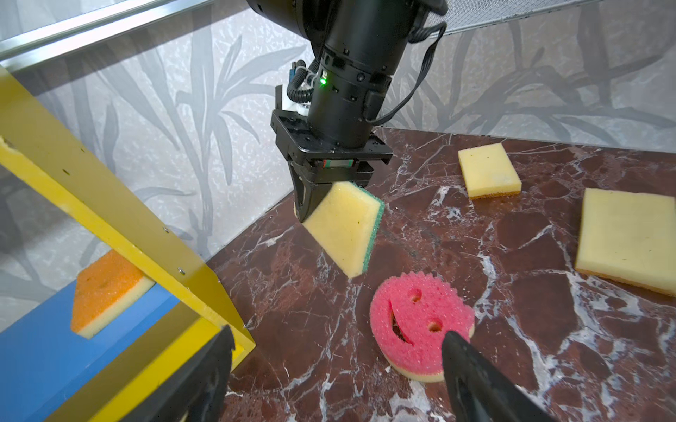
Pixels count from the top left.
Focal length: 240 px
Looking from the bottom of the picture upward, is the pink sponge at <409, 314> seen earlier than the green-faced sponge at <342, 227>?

Yes.

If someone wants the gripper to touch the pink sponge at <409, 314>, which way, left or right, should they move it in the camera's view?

Right.

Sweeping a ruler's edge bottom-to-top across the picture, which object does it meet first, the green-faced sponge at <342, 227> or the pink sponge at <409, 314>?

The pink sponge.

